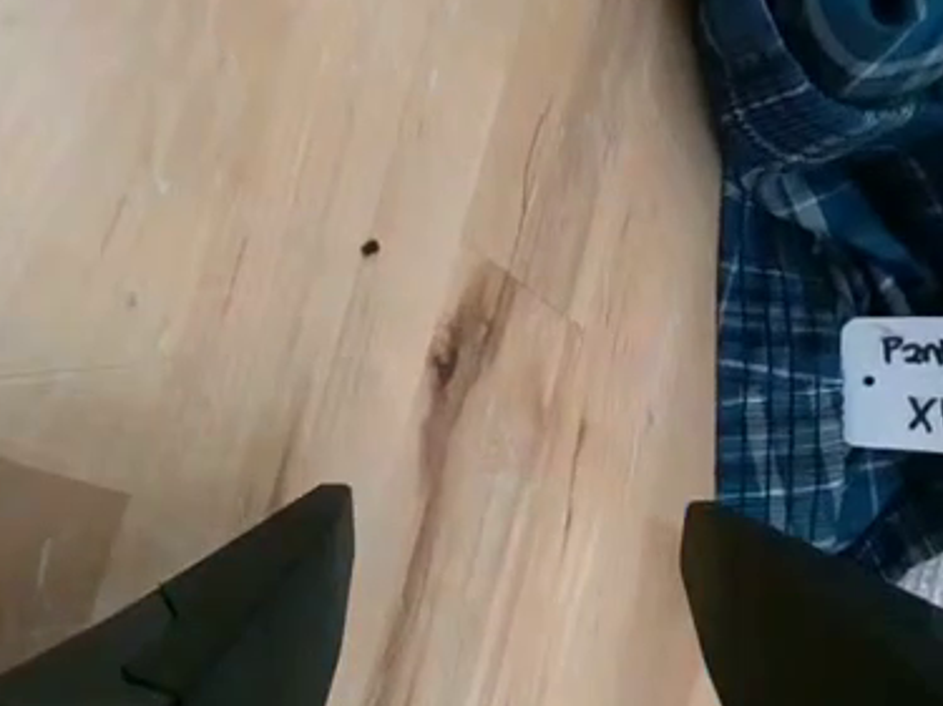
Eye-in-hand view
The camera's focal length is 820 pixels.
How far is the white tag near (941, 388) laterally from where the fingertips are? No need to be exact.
Right: 4 inches.
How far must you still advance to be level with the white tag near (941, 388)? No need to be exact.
4 inches.
